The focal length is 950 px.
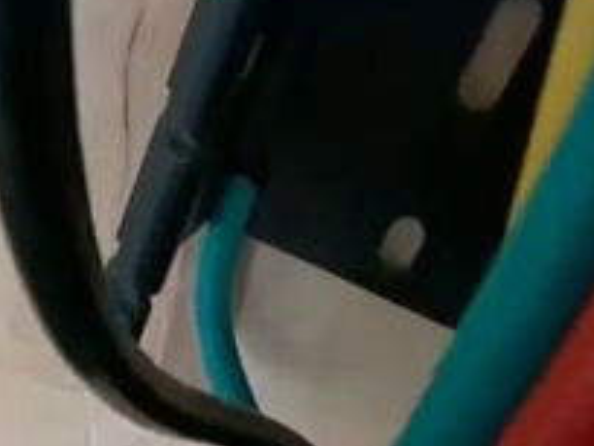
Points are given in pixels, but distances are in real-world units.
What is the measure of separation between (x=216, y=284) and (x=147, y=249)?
10 mm

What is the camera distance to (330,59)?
0.370 feet

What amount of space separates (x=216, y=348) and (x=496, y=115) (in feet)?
0.15

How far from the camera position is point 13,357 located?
0.437 feet

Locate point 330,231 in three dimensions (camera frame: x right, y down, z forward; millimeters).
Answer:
(4, 1, 119)

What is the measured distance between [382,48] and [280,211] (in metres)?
0.02

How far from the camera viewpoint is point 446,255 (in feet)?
0.39

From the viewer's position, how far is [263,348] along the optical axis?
0.414 ft

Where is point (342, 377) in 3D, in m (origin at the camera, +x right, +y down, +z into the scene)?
(0.006, 0.021, 0.125)

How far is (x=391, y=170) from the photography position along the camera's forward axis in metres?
0.12

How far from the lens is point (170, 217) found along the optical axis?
117 millimetres

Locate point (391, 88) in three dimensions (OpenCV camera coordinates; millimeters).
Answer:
(11, -15, 113)

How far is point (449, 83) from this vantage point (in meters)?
0.11

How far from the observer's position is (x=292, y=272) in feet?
0.40

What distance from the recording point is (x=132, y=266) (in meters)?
0.12
